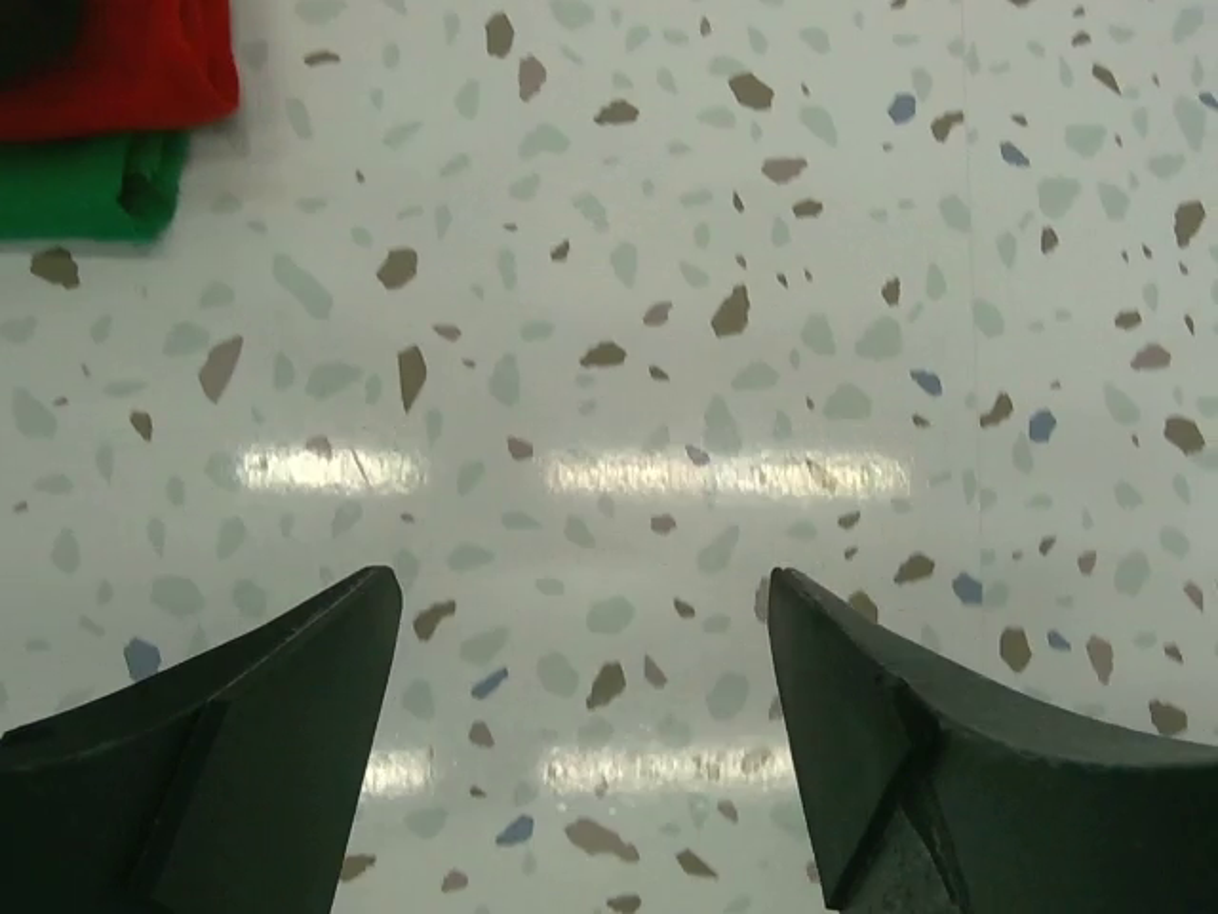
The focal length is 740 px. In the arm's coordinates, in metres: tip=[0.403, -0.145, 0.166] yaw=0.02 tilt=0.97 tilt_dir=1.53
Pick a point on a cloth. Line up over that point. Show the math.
Cloth: at (103, 189)
Spot straight below the gripper: (560, 572)
Gap right in the picture ≈ -0.168 m
Gap up in the picture ≈ 0.135 m
Picture right, in the arm's axes = (cos(yaw), sin(yaw)) = (cos(0.02), sin(0.02)) = (1.000, 0.020)
Picture up, in the arm's axes = (-sin(yaw), cos(yaw)) = (-0.020, 1.000)
Move = gap right * picture right + gap up * picture up = -0.168 * (1.000, 0.020) + 0.135 * (-0.020, 1.000) = (-0.171, 0.132) m
Target = tip + move = (0.403, -0.145) + (-0.171, 0.132) = (0.232, -0.013) m
Distance to move = sqrt((-0.171)^2 + 0.132^2) = 0.216 m
Lined up already (within 0.02 m)? 0.216 >= 0.02, so no
